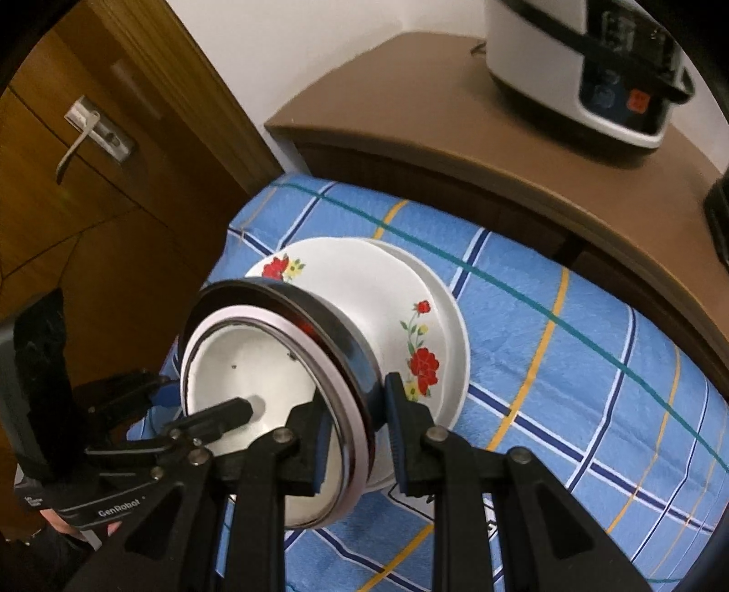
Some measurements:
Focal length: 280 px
The camera sees the point at x=390, y=358 at a depth of 18.0 centimetres.
The estimated depth of the point at x=458, y=337 from the camera is 18.3 centimetres.
Measured point to point, the point at x=280, y=380 and the point at x=390, y=358 are 7.2 centimetres apart.
The camera sees the point at x=262, y=390 at a depth of 15.0 centimetres.
The distance from the camera to the point at x=222, y=420 is 13.1 centimetres.
